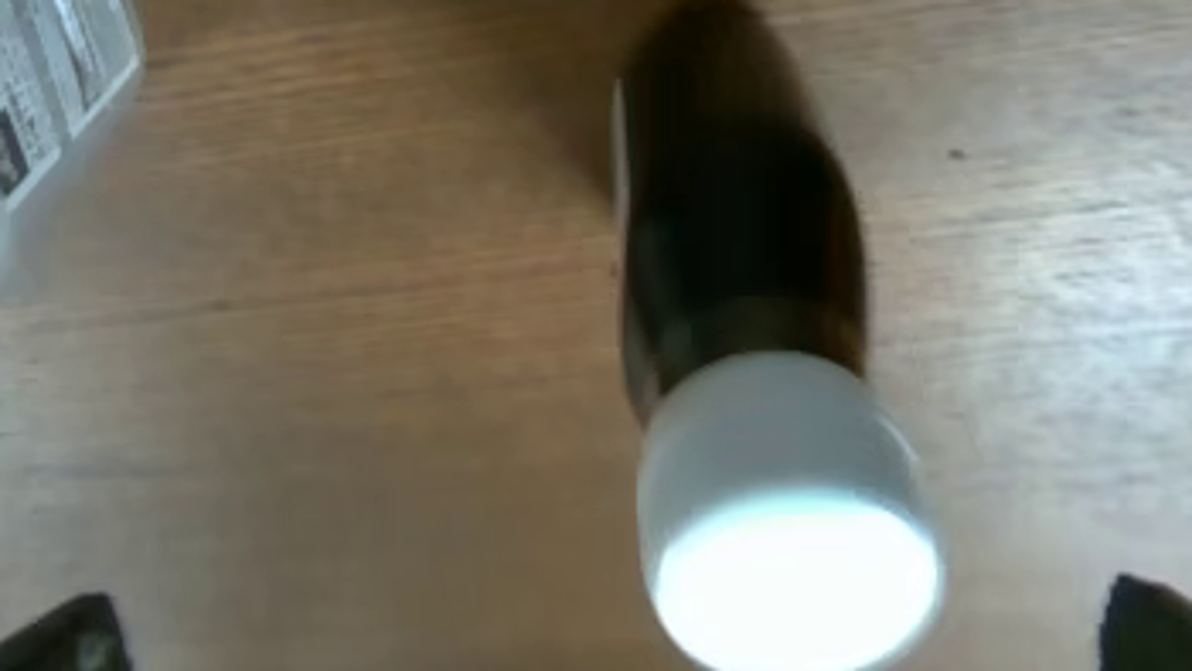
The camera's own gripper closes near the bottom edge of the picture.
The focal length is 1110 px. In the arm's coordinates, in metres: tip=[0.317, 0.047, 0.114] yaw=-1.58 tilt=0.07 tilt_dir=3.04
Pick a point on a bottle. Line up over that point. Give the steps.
Bottle: at (750, 379)
Spot straight below the gripper: (581, 113)
Offset right in the image ≈ 0.019 m
Offset up in the image ≈ 0.008 m, ignoring height (the point only appears below the landing spot because of the viewpoint)
Image right, in the arm's axes = (cos(yaw), sin(yaw)) = (cos(-1.58), sin(-1.58)) = (-0.009, -1.000)
Image up, in the arm's axes = (-sin(yaw), cos(yaw)) = (1.000, -0.009)
Move = offset right × image right + offset up × image up = 0.019 × (-0.009, -1.000) + 0.008 × (1.000, -0.009) = (0.008, -0.019) m
Goal = tip + move = (0.317, 0.047) + (0.008, -0.019) = (0.325, 0.028) m
Length of the move = √(0.008² + (-0.019)²) = 0.021 m
Lined up before the move (within 0.02 m)? 0.021 ≥ 0.02, so no
